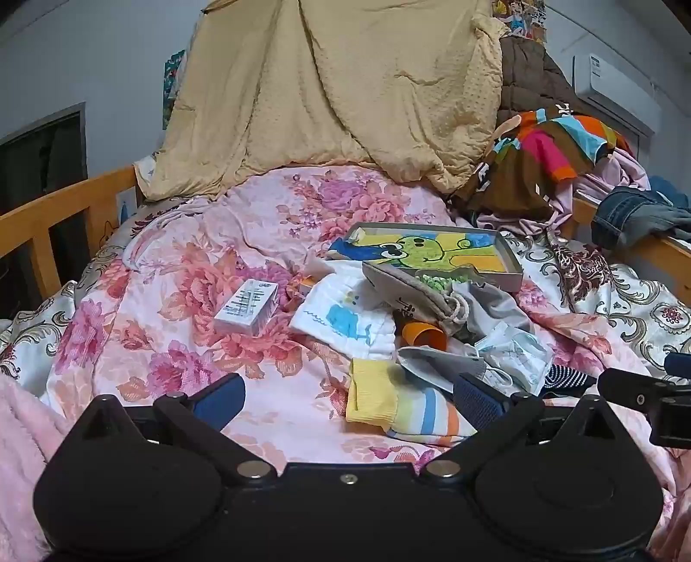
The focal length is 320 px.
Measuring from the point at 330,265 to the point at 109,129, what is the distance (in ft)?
4.819

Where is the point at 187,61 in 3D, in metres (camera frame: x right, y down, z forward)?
(-0.657, -0.958, 0.921)

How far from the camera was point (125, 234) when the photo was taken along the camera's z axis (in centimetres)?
54.0

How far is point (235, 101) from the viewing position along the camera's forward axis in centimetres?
95.5

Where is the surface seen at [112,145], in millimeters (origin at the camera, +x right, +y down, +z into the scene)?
(-1120, -723, 1090)

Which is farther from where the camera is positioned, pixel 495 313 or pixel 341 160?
pixel 341 160

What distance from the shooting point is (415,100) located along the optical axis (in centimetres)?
101.6

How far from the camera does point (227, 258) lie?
517 mm

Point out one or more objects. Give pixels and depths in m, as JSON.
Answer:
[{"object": "pink floral quilt", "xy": [182, 277], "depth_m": 0.389}, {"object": "grey drawstring pouch", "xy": [415, 294], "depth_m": 0.378}, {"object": "yellow-cuffed striped sock", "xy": [402, 411], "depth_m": 0.251}, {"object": "white whale-print cloth", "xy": [346, 316], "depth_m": 0.405}, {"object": "small white carton", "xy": [248, 307], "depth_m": 0.416}]

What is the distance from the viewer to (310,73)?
0.951 m

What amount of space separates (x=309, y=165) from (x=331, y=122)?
20.5cm

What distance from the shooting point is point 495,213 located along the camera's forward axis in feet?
2.433

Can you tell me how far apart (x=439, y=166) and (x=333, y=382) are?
75.8 centimetres

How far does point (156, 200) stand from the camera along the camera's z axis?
702 mm

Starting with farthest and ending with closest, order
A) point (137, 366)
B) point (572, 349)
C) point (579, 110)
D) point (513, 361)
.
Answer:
point (579, 110)
point (572, 349)
point (513, 361)
point (137, 366)

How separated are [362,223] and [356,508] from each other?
77.1cm

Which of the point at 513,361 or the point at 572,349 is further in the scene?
the point at 572,349

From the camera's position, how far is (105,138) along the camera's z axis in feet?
3.509
